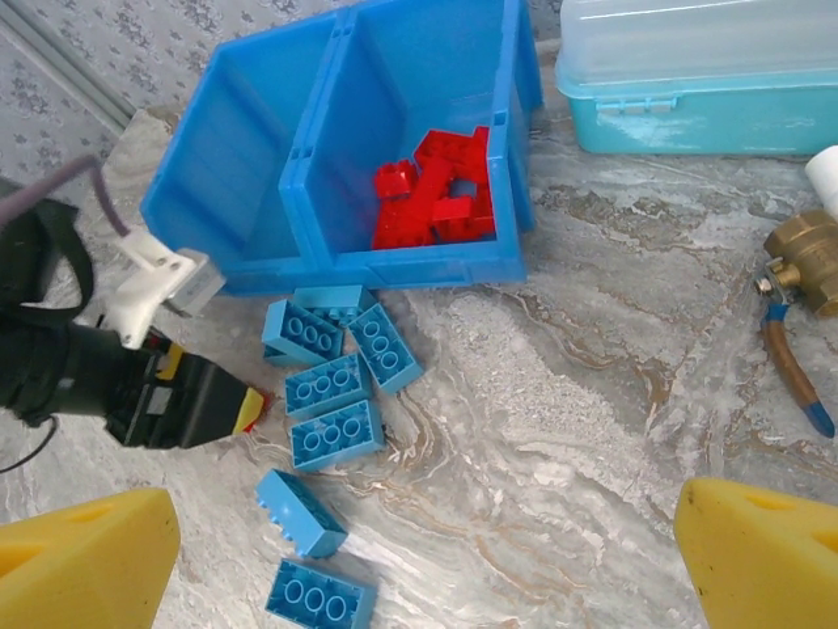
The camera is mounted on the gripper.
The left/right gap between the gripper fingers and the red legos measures sixteen millimetres right.
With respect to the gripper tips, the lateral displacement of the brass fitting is two hundred twenty-three millimetres right.
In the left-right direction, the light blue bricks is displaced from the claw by sixty-five millimetres left.
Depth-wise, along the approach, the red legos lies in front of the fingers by three hundred forty-six millimetres.
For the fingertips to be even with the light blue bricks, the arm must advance two hundred fifty-two millimetres.
